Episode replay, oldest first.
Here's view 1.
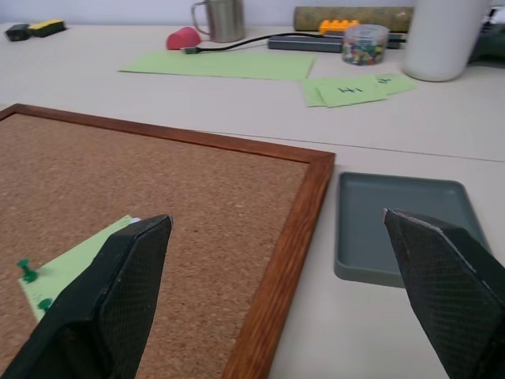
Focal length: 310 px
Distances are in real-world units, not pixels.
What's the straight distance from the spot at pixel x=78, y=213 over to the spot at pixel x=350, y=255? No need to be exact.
They're about 8 inches apart.

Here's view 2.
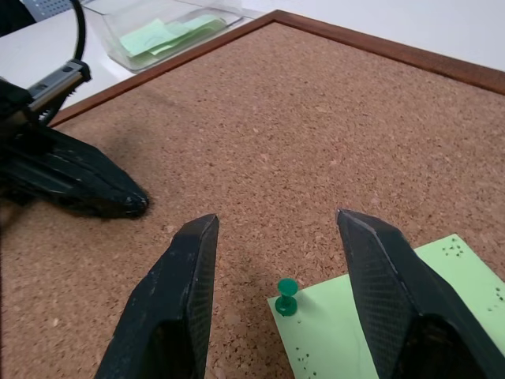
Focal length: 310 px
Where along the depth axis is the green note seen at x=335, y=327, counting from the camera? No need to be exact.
Its depth is about 4 inches.

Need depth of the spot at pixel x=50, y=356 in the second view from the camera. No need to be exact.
Close to 5 inches.

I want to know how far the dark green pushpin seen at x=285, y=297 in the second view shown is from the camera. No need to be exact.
Close to 4 inches.

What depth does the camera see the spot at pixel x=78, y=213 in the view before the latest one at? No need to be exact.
It's about 9 inches away.

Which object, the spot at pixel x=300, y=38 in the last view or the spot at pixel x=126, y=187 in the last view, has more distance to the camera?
The spot at pixel x=300, y=38 in the last view, by depth.

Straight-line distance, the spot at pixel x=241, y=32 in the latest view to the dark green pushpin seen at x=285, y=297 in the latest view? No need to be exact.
That's roughly 10 inches.

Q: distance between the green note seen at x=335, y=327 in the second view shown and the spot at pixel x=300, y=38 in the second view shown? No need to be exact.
Close to 9 inches.

